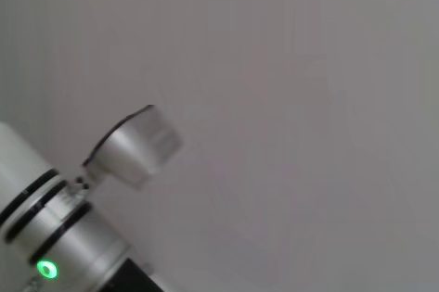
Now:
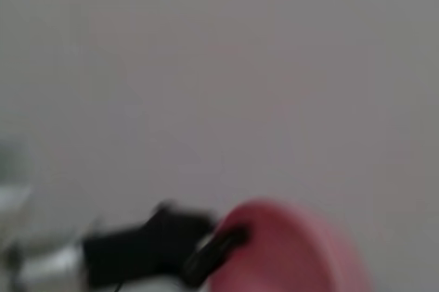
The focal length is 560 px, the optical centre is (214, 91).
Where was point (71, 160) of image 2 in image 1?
[152, 70]
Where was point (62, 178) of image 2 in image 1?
[137, 85]
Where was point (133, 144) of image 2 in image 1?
[225, 75]
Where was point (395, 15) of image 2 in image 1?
out of view
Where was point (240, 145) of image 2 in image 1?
[355, 119]
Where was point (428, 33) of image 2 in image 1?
out of view
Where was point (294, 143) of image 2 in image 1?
[428, 141]
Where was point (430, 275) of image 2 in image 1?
out of view
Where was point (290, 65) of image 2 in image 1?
out of view
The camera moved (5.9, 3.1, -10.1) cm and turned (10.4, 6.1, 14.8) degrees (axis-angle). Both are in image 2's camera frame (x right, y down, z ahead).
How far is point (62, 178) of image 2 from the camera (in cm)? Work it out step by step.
Match in image 1: (137, 85)
Lens distortion: small
Corrected for the turn = (137, 85) rotated by (-10.4, -6.1, -14.8) degrees = (88, 216)
Disparity in y = 216 - 178 = 38 px
Pixels from centre = 216 - 91 = 125 px
Depth = (focal length * move down - pixels from centre * move ahead) / disparity = (560 * 3.1 - 125 * (-10.1)) / 38 = (1736 - (-1262.5)) / 38 = 2998.5 / 38 = 78.9 cm
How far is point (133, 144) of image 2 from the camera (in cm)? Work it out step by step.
Match in image 1: (225, 75)
Lens distortion: small
Corrected for the turn = (225, 75) rotated by (-10.4, -6.1, -14.8) degrees = (174, 182)
Disparity in x = 174 - 133 = 41 px
Pixels from centre = 174 - 214 = -40 px
Depth = (focal length * move right - pixels from centre * move ahead) / disparity = (560 * 5.9 - (-40) * (-10.1)) / 41 = (3304 - 404) / 41 = 2900 / 41 = 70.7 cm
